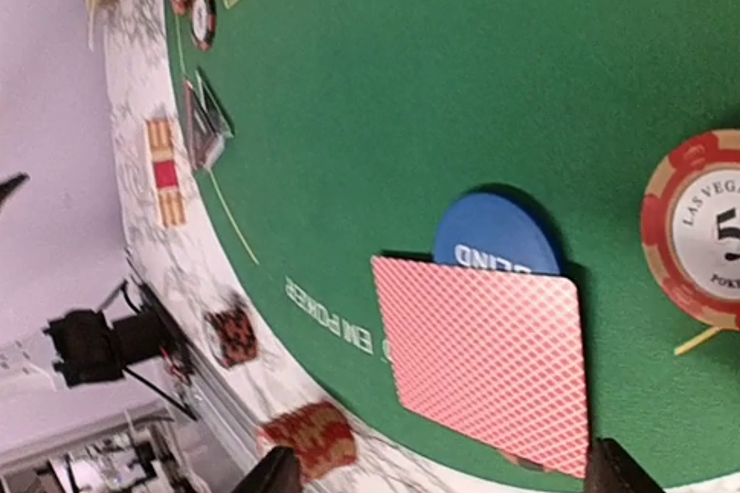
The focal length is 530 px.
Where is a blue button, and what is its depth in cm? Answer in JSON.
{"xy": [495, 234], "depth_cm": 14.6}
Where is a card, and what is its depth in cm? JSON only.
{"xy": [490, 356], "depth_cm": 15.8}
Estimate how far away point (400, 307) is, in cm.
18.8
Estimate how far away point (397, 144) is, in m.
0.174
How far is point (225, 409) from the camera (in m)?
0.450
